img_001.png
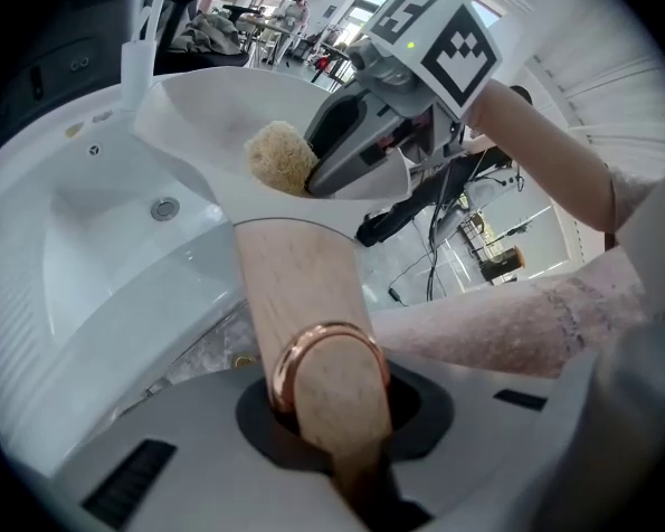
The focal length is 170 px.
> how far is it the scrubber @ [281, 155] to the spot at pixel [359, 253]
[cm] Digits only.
132
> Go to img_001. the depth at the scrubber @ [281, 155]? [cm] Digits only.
11
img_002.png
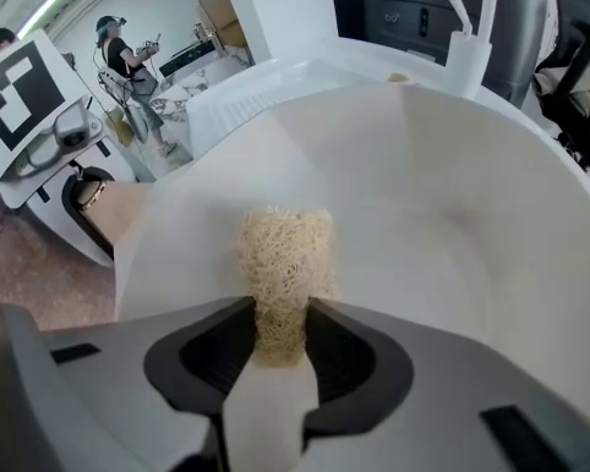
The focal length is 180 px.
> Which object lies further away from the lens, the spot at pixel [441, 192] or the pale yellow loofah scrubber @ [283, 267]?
spot at pixel [441, 192]
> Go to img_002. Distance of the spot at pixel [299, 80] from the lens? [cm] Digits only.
39
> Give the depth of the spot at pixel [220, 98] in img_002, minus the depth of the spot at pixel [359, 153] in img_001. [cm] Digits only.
25
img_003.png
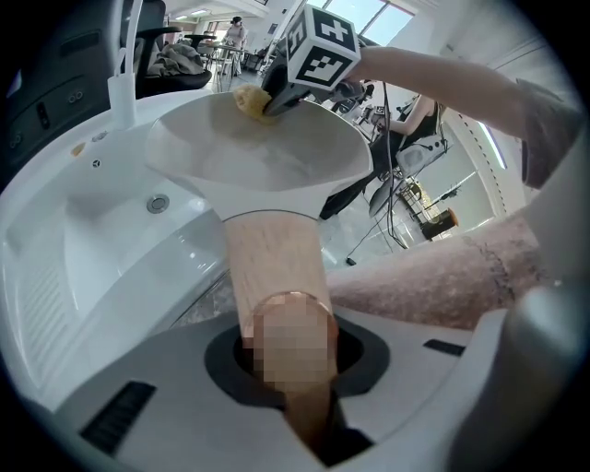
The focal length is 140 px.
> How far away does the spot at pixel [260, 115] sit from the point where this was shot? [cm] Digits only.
22
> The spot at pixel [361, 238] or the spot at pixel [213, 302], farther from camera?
spot at pixel [361, 238]
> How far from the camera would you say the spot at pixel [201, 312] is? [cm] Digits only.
65
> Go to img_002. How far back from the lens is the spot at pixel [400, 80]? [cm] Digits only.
25
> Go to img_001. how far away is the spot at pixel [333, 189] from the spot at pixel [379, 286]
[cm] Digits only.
132
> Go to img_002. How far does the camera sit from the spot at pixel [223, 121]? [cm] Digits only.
31
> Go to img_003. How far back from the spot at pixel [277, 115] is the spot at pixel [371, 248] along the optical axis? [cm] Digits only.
145
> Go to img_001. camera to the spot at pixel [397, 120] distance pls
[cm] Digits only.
9
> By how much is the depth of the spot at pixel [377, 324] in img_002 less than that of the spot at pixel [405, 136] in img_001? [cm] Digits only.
4
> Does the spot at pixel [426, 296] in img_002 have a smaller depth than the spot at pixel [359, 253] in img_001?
yes
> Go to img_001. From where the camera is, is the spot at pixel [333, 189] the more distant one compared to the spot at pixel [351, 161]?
yes
